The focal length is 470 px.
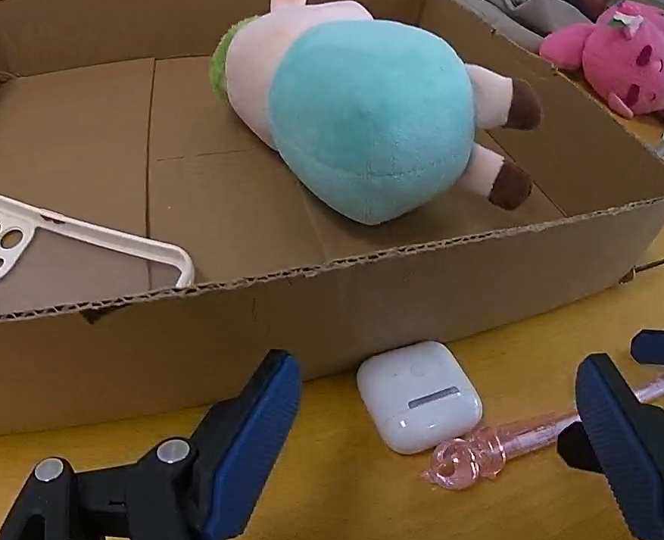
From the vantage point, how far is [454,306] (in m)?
0.175

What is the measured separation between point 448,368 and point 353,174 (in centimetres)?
9.8

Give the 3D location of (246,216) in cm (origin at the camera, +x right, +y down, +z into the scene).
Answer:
(-4.7, -2.8, 24.9)

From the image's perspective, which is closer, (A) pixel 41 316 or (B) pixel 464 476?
(A) pixel 41 316

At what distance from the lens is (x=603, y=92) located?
456 millimetres

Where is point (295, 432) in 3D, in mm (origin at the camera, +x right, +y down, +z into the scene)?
(-16, 63, 175)

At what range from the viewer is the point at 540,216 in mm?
280

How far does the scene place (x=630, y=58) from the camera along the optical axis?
1.326 feet

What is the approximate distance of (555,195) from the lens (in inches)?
11.35

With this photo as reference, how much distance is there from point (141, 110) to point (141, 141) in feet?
0.143

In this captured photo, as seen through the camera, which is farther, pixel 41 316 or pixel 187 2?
pixel 187 2

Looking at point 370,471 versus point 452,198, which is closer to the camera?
point 370,471

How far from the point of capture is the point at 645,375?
8.02 inches

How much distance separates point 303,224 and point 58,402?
0.155 meters

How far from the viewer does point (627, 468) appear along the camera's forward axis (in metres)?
0.070

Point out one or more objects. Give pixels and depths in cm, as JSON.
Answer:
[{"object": "teal plush", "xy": [366, 132], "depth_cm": 20.2}, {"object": "cardboard box", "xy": [283, 313], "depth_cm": 13.4}, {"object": "pink pen", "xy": [510, 435], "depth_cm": 17.3}, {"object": "phone case", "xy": [56, 260], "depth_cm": 20.5}, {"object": "pink plush", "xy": [631, 56], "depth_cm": 40.2}, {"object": "white earbud case", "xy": [419, 397], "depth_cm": 16.7}]

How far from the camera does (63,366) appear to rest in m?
0.119

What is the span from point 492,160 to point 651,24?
16.40 inches
